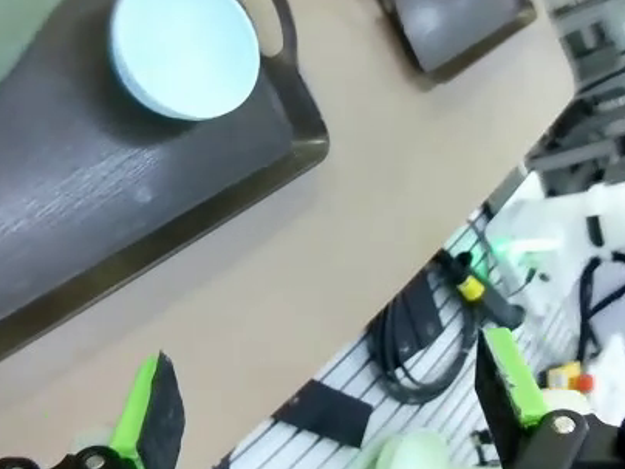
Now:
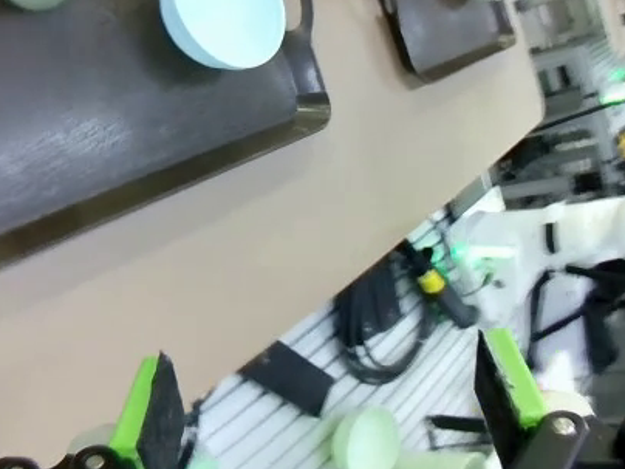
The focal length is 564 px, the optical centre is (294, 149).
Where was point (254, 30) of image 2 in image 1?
[225, 69]
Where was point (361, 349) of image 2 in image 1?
[399, 371]
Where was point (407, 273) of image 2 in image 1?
[444, 282]
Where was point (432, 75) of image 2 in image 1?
[445, 72]
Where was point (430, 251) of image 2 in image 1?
[468, 255]
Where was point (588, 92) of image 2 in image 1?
[623, 48]
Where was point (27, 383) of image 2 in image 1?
out of view
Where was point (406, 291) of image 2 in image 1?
[444, 301]
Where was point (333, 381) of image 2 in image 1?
[371, 408]
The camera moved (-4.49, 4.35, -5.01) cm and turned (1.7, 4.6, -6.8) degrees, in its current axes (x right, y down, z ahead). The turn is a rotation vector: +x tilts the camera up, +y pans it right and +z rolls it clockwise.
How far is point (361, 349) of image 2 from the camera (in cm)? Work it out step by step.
Match in image 1: (399, 371)
Lens distortion: too large to triangulate
Depth ≈ 76.7 cm
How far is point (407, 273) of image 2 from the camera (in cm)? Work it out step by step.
Match in image 1: (444, 282)
Lens distortion: too large to triangulate
Depth ≈ 87.3 cm
